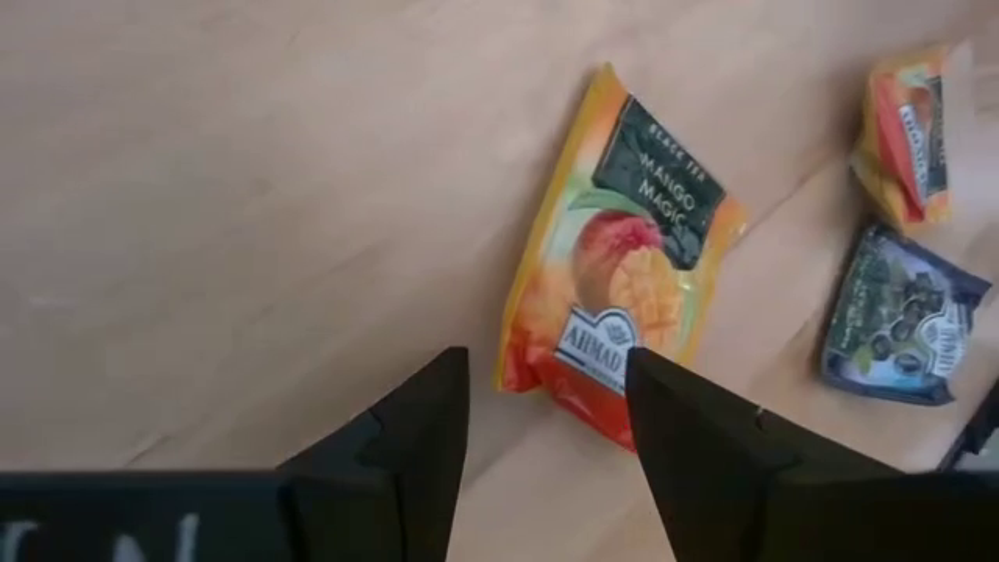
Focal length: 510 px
**In the gripper's own coordinates, how far up or down is the orange mango tea sachet at (617, 281) from its approach axis, in meters?**
up 0.016 meters

**Which way is the orange mango tea sachet at (617, 281) from the fingertips, left or right, and how far, in meters?**
right 0.016 meters

**Estimate depth: the orange mango tea sachet at (617, 281).
[A] 0.069 meters
[B] 0.040 meters
[C] 0.201 meters
[D] 0.118 meters**
[D]

